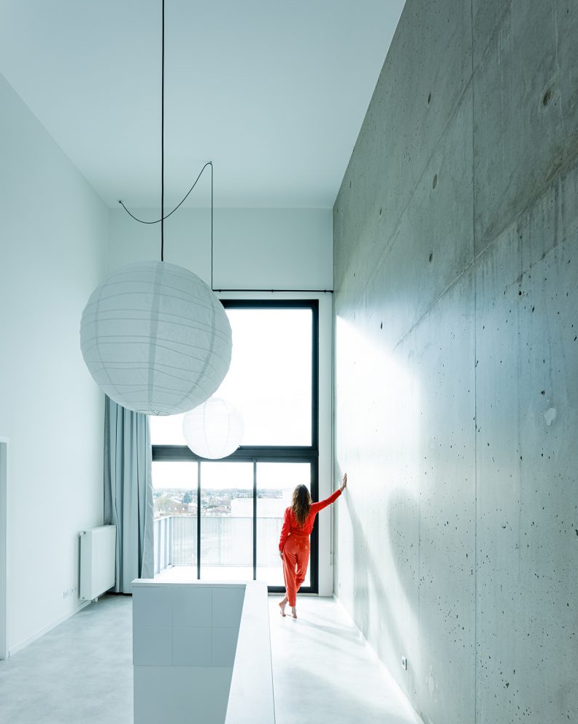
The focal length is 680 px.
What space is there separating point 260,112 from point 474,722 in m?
4.36

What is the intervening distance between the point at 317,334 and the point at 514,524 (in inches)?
208

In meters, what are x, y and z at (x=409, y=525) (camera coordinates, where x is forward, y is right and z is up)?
(3.36, 0.60, -0.81)

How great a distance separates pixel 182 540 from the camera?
7102mm

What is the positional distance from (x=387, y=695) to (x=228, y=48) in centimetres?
395

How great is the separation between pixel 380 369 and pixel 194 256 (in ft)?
11.8

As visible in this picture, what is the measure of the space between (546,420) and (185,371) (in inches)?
47.8

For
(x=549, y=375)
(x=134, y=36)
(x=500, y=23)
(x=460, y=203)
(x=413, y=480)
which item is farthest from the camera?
(x=134, y=36)

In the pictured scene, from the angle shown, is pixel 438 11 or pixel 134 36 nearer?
pixel 438 11

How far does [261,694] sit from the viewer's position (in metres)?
2.02

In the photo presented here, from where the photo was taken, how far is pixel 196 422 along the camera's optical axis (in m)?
6.08

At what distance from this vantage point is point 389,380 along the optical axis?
3.95 meters

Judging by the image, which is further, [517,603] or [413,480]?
[413,480]

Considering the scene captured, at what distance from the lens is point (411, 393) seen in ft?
11.0

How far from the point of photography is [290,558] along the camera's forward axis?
5680mm

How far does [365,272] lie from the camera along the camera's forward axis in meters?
4.91

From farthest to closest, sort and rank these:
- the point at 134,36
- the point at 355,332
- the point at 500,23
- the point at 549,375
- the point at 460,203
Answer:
the point at 355,332 → the point at 134,36 → the point at 460,203 → the point at 500,23 → the point at 549,375

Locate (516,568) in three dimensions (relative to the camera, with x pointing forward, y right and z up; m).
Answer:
(1.95, 0.66, -0.59)

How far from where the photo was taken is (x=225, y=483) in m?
7.07

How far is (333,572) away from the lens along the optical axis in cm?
679

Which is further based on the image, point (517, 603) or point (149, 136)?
point (149, 136)

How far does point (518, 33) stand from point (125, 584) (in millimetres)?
6301

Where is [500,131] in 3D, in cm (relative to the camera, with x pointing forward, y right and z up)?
(215, 67, 73)
